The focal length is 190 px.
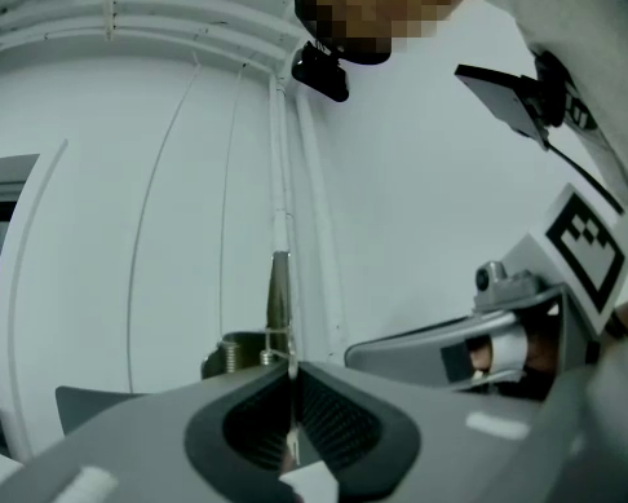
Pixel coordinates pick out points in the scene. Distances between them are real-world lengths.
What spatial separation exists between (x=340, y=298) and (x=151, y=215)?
0.757m

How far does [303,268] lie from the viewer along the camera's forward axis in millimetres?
752

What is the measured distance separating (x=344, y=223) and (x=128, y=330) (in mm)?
942

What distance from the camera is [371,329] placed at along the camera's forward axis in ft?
2.380

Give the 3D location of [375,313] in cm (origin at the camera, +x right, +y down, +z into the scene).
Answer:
(24.2, 23.8, 73.0)

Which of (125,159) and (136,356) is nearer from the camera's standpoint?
(136,356)

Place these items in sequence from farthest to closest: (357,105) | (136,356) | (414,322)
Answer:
(357,105), (414,322), (136,356)

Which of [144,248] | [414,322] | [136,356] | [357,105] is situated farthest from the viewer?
[357,105]

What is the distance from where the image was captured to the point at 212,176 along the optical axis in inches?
27.12

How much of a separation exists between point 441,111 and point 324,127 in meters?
0.680

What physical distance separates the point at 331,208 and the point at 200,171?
0.592 m

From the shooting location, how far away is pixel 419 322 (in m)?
0.611

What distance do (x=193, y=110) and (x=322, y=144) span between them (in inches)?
27.55

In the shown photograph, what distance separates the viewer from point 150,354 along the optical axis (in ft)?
1.382

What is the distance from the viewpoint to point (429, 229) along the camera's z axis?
0.648 m

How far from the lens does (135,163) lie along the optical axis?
1.738 ft

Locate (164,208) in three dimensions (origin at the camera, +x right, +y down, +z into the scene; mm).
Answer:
(-517, -160, 562)

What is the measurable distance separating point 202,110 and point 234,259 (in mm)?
768

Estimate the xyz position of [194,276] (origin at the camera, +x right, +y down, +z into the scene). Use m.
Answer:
(-0.391, 0.078, 0.564)

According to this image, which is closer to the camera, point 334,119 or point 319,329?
point 319,329

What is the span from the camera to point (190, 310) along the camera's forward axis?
0.528 m

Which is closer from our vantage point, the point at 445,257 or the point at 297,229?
the point at 445,257

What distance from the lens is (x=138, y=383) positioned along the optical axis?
372 mm
